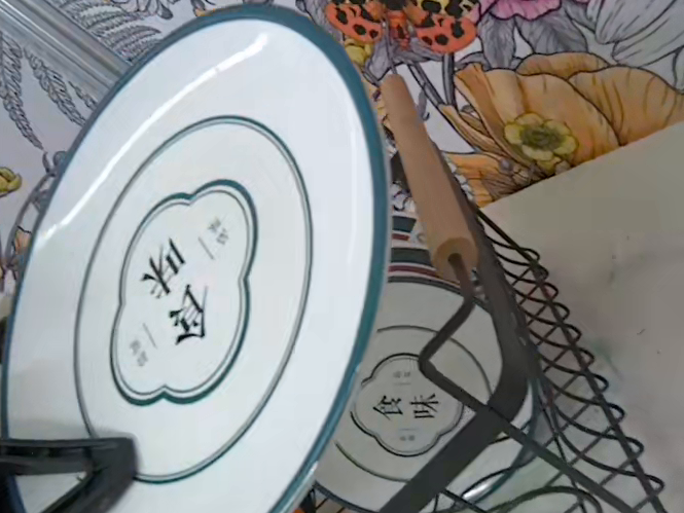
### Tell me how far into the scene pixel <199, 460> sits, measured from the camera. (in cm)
Somewhere near 20.3 cm.

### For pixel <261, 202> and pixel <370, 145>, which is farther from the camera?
Probably pixel <261, 202>.

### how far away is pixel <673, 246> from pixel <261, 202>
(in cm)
Estimated: 35.5 cm.

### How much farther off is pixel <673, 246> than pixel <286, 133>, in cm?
That's about 25.8 cm.

